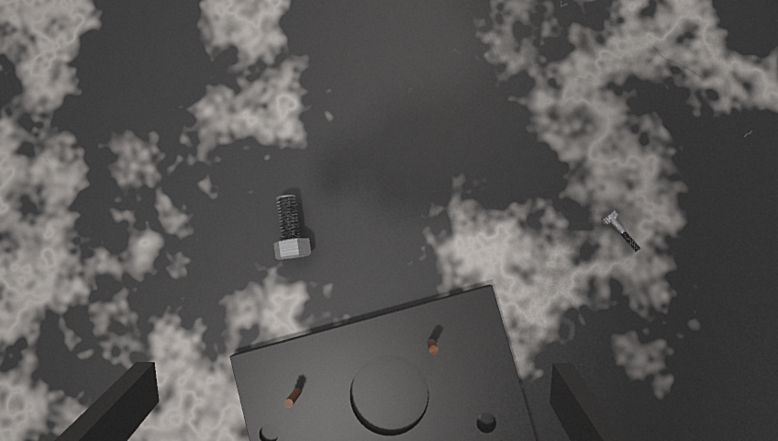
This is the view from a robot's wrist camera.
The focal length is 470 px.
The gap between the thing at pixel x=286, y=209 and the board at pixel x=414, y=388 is 4.6 cm.
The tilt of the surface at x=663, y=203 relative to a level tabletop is 0 deg.
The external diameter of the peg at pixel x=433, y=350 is 0.5 cm.
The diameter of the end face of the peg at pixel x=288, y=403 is 0.5 cm.
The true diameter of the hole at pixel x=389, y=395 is 4.6 cm.
